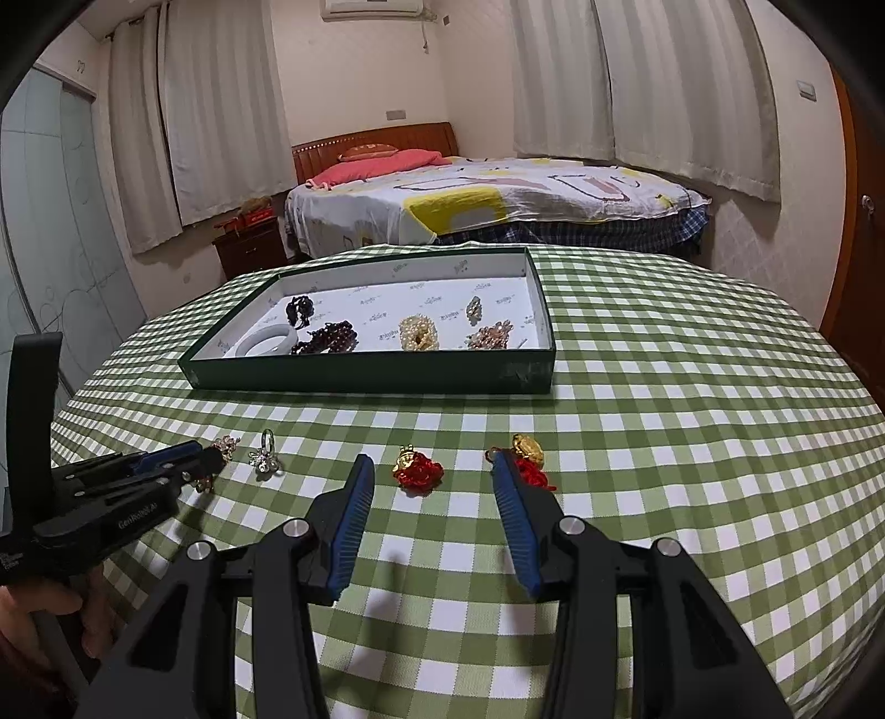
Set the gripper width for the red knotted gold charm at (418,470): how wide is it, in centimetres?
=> 2.5 cm
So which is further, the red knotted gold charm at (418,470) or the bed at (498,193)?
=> the bed
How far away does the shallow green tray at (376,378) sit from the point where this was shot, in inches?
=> 9.0 in
